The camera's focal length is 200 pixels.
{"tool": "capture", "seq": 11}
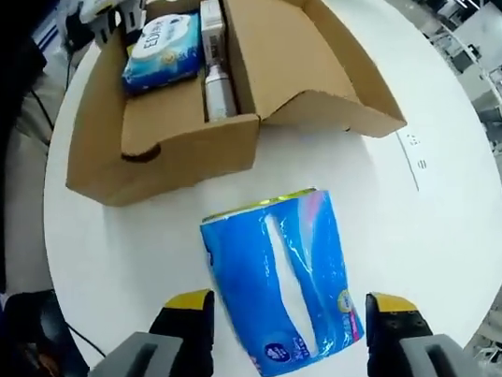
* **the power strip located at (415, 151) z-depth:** 22.3 centimeters.
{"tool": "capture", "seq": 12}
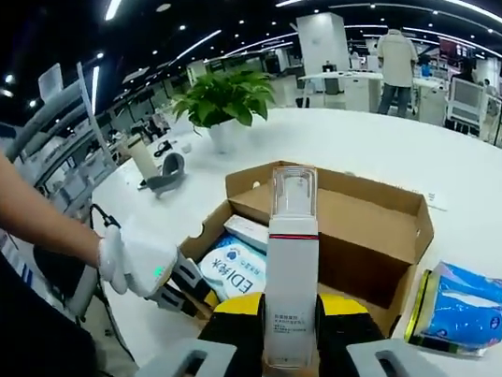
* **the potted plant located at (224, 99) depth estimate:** 61.0 centimeters.
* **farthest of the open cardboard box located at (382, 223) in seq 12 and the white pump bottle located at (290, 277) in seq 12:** The open cardboard box.
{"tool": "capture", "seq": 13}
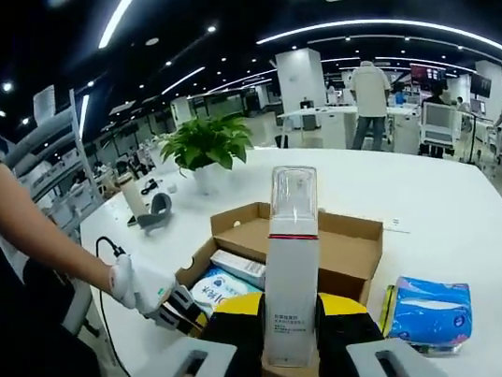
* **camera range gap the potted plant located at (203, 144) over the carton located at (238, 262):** 37.5 centimeters.
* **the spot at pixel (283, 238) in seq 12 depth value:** 10.1 centimeters.
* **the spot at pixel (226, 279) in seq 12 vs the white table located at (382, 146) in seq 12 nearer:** The spot at pixel (226, 279) in seq 12.
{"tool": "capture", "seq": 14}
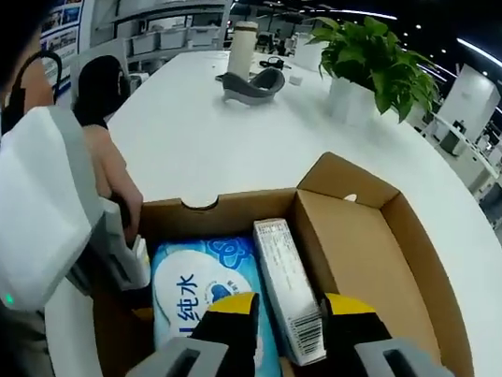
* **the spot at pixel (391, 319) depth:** 9.5 centimeters.
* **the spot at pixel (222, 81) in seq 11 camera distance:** 18.9 centimeters.
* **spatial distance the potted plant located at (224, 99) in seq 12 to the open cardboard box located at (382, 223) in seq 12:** 58.3 centimeters.
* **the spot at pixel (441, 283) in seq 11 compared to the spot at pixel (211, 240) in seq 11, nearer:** The spot at pixel (211, 240) in seq 11.
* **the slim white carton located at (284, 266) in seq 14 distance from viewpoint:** 13.2 centimeters.
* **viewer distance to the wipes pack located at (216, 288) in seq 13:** 29.2 centimeters.
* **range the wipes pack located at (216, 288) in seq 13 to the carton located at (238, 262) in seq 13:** 6.1 centimeters.
